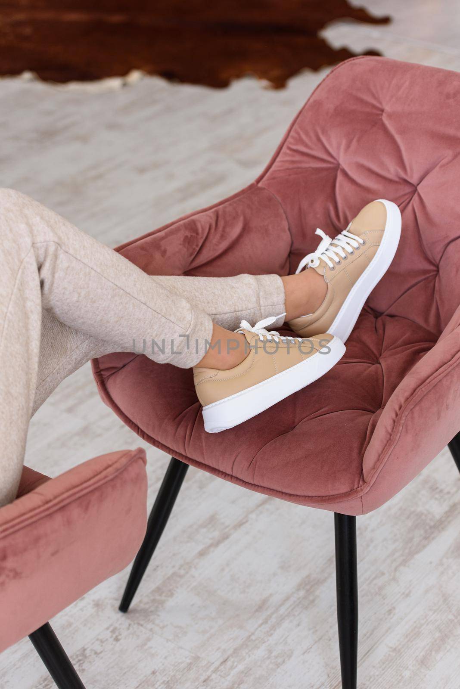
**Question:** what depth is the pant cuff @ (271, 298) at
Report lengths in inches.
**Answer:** Looks like 73.1 inches.

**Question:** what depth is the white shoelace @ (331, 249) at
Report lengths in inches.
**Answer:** Looks like 75.4 inches.

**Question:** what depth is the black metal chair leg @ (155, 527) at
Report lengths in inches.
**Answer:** Looks like 75.6 inches.

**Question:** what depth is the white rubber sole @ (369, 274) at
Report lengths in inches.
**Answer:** Looks like 74.5 inches.

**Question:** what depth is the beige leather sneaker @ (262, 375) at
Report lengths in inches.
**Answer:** Looks like 68.4 inches.

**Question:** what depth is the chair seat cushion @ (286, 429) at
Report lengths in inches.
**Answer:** Looks like 68.2 inches.

